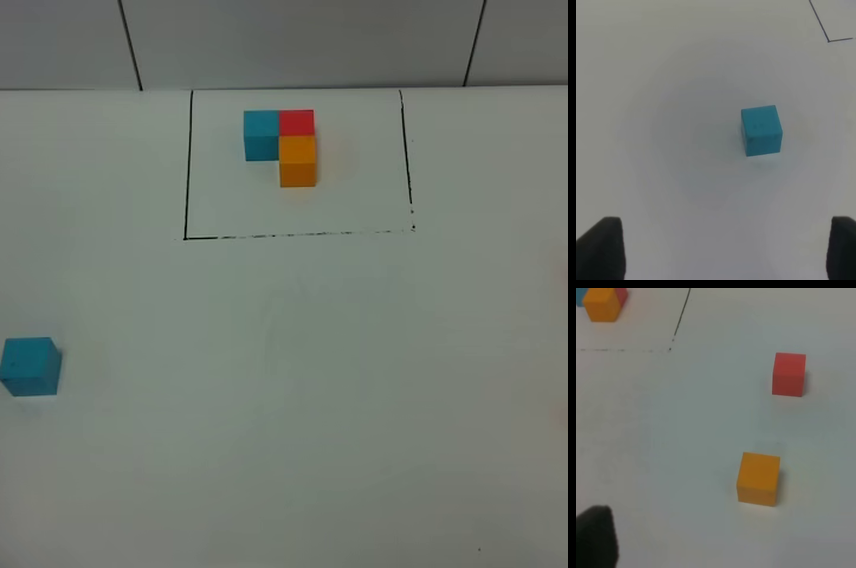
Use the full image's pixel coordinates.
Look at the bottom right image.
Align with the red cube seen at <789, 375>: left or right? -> right
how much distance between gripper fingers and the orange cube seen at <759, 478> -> about 237 millimetres
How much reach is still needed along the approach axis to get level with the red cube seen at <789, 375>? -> about 336 millimetres
